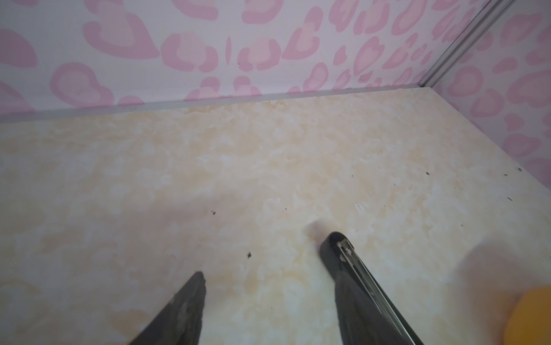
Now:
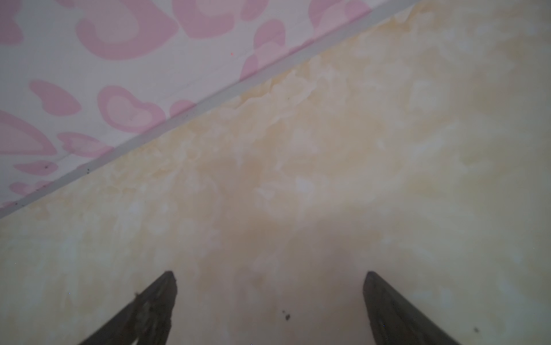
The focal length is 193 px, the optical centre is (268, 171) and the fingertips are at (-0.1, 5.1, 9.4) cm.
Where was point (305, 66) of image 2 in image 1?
[229, 106]
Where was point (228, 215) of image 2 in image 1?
[178, 168]
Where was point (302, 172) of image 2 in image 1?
[225, 153]
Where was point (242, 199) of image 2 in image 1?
[188, 161]
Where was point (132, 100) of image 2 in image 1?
[92, 80]
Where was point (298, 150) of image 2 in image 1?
[223, 143]
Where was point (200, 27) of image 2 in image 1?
[172, 62]
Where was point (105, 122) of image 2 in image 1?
[49, 87]
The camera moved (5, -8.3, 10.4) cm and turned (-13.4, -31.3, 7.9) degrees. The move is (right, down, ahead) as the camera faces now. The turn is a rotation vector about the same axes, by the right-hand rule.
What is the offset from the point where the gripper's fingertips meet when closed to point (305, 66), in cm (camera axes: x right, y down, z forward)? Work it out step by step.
Match in image 1: (229, 106)
Lens distortion: small
With the camera's turn undone = (229, 106) rotated by (13.4, 31.3, -7.9) degrees = (326, 46)
Disparity in x = 326 - 305 = 21 px
Pixels from centre = 326 - 268 = 58 px
Depth = (focal length · move right - pixels from centre · move ahead) / disparity = (193 · 5 - 58 · 10.4) / 21 = (965 - 603.2) / 21 = 361.8 / 21 = 17.2 cm
Right of the camera ≈ 3.3 cm
Down from the camera ≈ -8.8 cm
Offset = (right, down, depth) - fingertips = (3.3, -8.8, 17.2) - (-0.1, 5.1, 9.4) = (3.4, -13.9, 7.8) cm
Between the fingers? no
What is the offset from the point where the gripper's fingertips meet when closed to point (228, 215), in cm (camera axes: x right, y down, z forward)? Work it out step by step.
Match in image 1: (178, 168)
Lens distortion: small
With the camera's turn undone = (178, 168) rotated by (13.4, 31.3, -7.9) degrees = (286, 128)
Disparity in y = 128 - 215 = -87 px
Pixels from centre = 128 - 171 = -43 px
Depth = (focal length · move down - pixels from centre · move ahead) / disparity = (193 · (-8.3) - (-43) · 10.4) / (-87) = (-1601.9 - (-447.2)) / (-87) = -1154.7 / (-87) = 13.3 cm
Right of the camera ≈ -2.7 cm
Down from the camera ≈ 2.8 cm
Offset = (right, down, depth) - fingertips = (-2.7, 2.8, 13.3) - (-0.1, 5.1, 9.4) = (-2.6, -2.3, 3.9) cm
Between the fingers? no
